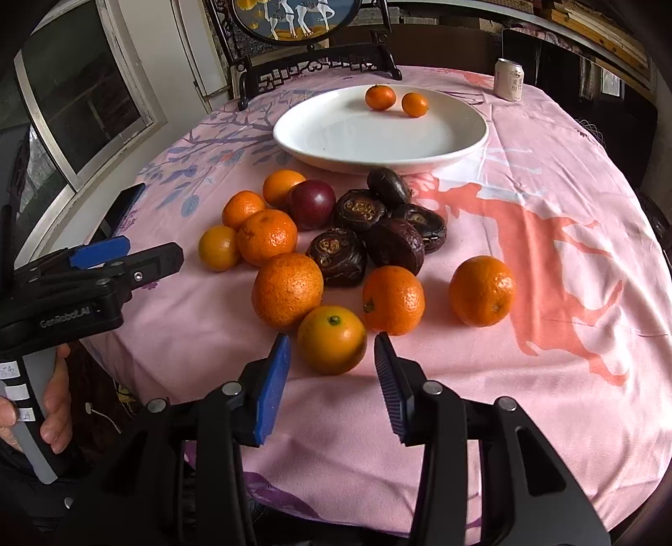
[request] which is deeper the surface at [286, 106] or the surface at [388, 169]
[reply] the surface at [286, 106]
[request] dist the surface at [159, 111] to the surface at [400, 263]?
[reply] about 1.542 m
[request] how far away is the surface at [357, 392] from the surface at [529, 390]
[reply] about 0.098 m
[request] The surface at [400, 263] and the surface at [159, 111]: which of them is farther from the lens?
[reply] the surface at [159, 111]
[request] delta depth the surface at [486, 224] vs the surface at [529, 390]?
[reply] about 0.079 m
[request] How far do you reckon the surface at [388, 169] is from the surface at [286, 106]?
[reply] about 0.372 m
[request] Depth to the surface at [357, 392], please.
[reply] about 0.123 m
